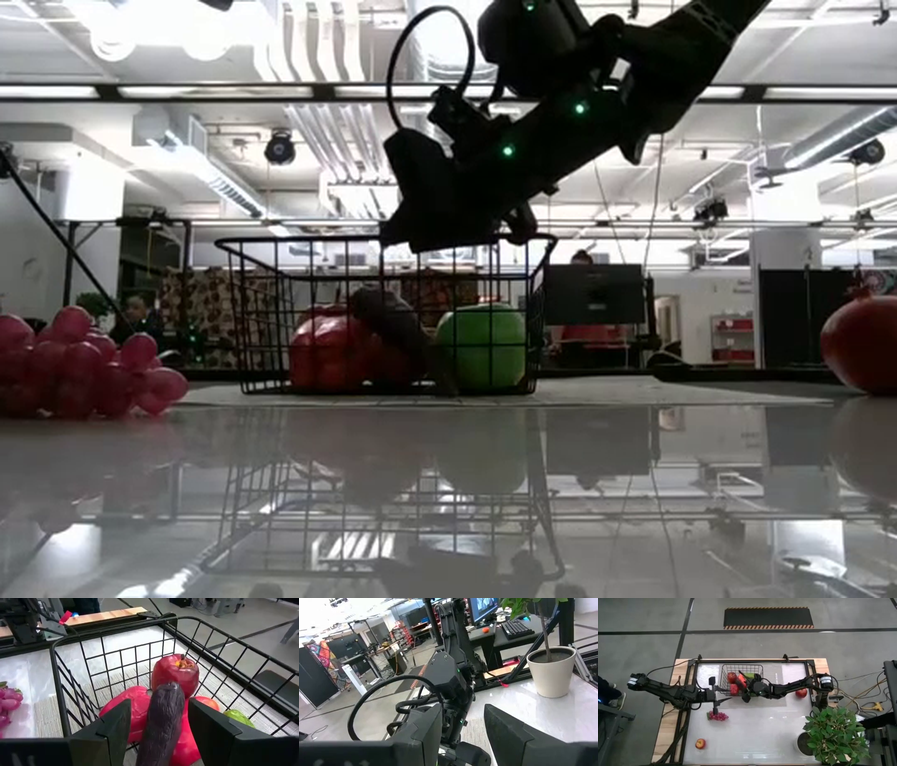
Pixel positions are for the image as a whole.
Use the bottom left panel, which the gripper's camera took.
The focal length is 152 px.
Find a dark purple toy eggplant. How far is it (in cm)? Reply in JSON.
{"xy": [163, 714], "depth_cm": 15.0}
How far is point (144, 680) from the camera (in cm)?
31.7
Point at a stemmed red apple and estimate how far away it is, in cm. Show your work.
Location: (175, 672)
Endpoints: (153, 668), (198, 680)
Span in the image = sqrt((198 - 153)^2 + (680 - 668)^2) = 47 px
True span ≈ 7.1 cm
Depth = focal length * true span / span in the image = 152 * 7.1 / 47 = 23.0 cm
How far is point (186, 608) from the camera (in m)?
3.182
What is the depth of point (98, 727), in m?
0.065
